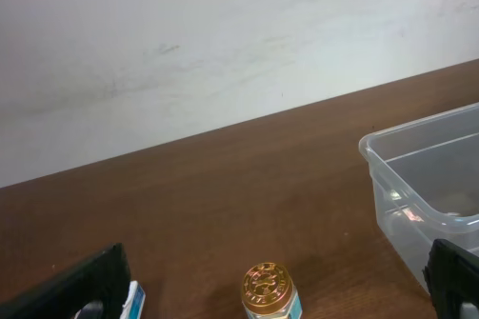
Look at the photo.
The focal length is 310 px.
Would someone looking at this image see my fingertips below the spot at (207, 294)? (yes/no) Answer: No.
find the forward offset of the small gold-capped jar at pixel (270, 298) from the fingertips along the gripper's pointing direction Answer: Looks like 7.7 cm.
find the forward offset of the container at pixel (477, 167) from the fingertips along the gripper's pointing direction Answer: Looks like 22.5 cm.
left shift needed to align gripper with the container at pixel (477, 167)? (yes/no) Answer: No.
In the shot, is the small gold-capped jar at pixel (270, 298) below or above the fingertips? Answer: The small gold-capped jar at pixel (270, 298) appears below the fingertips in the shot.
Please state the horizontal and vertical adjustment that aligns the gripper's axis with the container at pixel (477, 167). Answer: Go 21.6 cm to the right and 9.5 cm down.
